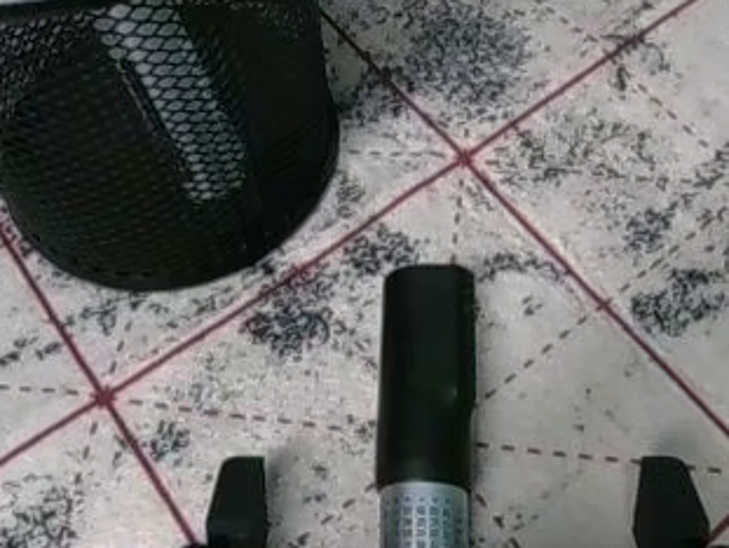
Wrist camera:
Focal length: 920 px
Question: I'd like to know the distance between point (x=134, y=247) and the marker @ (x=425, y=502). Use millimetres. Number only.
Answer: 80

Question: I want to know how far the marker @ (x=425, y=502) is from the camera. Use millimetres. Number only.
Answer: 172

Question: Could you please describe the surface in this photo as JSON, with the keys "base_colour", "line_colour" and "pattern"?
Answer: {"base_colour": "off-white", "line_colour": "red", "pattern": "crossing solid and dashed lines with dark speckled patches"}

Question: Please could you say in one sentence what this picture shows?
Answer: A black mesh container is at the upper left and a cylindrical object with a black end and a silver, printed section is at the lower centre, on a pale patterned surface with red lines, with two dark gripper tips at the bottom edge.

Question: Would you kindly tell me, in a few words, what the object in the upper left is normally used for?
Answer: Holding pens or other small items

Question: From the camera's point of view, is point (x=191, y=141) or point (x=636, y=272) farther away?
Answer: point (x=636, y=272)

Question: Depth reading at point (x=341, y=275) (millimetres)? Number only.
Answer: 212

